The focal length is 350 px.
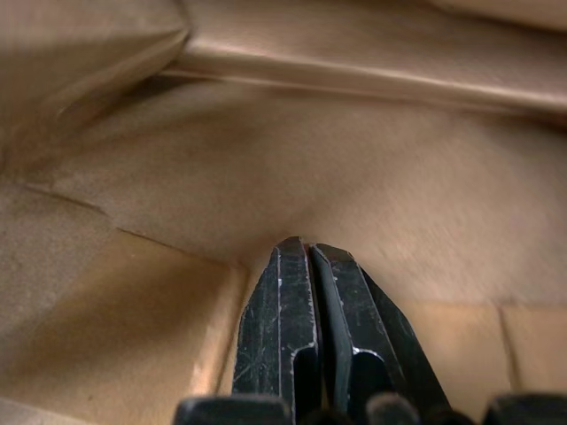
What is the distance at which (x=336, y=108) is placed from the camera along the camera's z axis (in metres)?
0.116

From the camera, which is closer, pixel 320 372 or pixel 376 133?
pixel 320 372

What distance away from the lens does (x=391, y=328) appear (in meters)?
0.065

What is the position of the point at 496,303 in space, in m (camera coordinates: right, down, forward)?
(0.066, 0.028, 0.105)

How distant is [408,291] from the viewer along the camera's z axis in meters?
0.105

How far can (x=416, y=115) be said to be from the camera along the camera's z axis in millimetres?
114

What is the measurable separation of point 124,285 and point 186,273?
1.8 cm

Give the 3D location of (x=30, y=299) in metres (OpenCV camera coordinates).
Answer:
(-0.070, 0.025, 0.098)

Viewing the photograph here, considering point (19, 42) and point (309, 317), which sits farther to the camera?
point (19, 42)

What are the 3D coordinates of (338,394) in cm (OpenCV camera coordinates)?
(1.1, 3.3, 6.3)

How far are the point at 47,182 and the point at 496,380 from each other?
14.5 centimetres

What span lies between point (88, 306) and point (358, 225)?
84 mm

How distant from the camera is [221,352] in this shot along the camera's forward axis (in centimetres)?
9.4

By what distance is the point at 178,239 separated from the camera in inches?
4.26

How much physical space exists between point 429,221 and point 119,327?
0.324ft

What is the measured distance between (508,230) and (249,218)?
83 millimetres

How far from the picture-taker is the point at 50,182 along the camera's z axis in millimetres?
112

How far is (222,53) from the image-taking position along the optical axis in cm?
10.6

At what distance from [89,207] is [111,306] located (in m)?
0.033

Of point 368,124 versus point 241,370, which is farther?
point 368,124

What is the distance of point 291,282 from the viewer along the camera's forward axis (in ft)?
0.240
